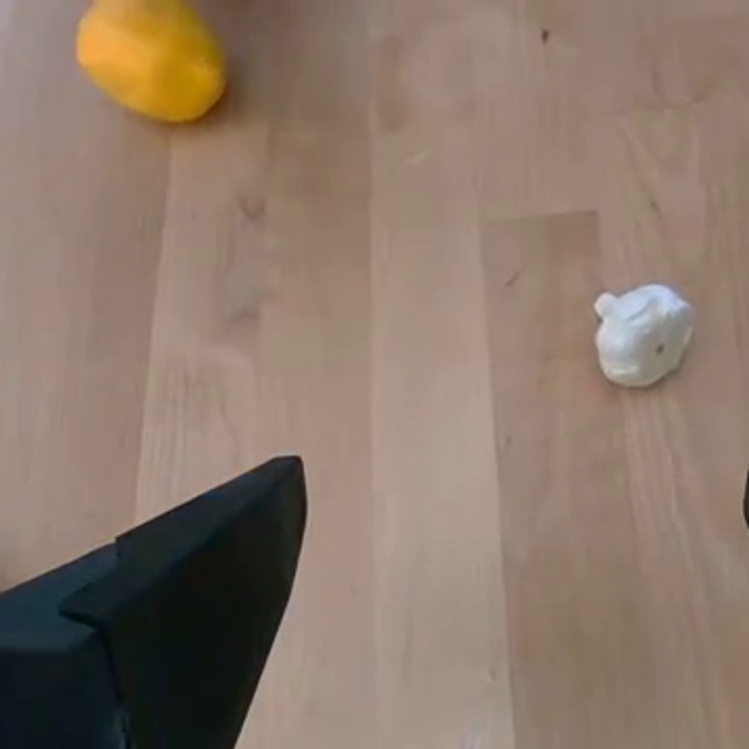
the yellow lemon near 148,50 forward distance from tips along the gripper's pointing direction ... 0.21 meters
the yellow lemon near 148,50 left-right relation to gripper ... left
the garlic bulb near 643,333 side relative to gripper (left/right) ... right
